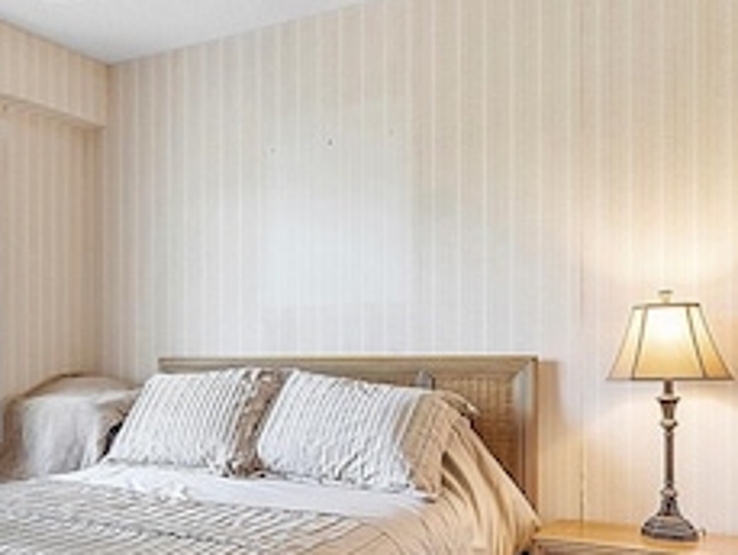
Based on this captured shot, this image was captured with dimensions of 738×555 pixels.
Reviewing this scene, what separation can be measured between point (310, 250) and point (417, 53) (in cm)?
89

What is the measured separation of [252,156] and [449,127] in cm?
89

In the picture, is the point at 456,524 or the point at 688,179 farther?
the point at 688,179

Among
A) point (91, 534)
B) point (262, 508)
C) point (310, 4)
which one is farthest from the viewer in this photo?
point (310, 4)

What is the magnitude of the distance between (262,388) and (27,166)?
171 cm

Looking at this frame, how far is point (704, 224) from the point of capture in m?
3.42

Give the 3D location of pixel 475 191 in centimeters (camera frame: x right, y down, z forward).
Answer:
(36, -32, 372)

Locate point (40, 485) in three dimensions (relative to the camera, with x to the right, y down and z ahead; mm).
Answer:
(-1118, 711, 2780)

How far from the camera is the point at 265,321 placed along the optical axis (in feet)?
13.2

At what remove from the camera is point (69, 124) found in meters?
4.36

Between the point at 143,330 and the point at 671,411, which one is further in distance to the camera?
the point at 143,330

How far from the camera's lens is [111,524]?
223cm

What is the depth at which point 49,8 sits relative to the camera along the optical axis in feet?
12.2

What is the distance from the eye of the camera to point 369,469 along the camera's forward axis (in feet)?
9.71

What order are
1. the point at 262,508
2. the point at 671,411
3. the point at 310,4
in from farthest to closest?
the point at 310,4, the point at 671,411, the point at 262,508

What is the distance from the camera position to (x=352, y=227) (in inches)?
153

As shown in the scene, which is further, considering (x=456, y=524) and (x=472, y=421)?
(x=472, y=421)

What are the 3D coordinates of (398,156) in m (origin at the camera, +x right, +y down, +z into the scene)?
(0.07, -0.48, 3.85)

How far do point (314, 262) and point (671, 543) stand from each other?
1.75 m

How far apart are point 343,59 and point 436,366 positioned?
138 centimetres

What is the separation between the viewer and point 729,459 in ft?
10.8

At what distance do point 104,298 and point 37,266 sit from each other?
1.49ft

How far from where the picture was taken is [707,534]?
3.25 meters
